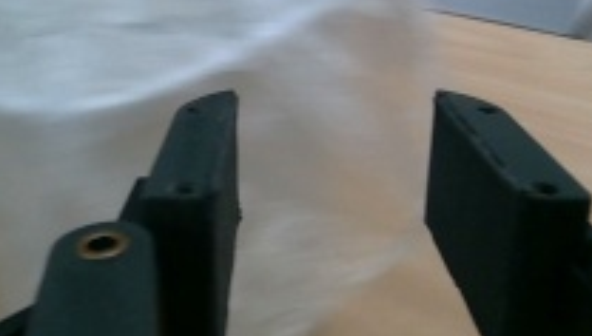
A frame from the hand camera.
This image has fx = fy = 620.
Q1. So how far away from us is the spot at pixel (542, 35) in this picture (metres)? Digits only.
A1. 0.513

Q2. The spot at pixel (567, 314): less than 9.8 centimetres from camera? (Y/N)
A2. Y

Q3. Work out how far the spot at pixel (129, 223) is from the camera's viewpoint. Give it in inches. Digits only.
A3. 2.8

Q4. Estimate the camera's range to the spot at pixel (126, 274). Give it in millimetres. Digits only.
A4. 63

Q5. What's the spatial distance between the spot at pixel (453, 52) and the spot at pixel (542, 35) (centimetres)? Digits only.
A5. 8.3

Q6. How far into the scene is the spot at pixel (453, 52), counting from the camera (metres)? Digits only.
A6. 0.494

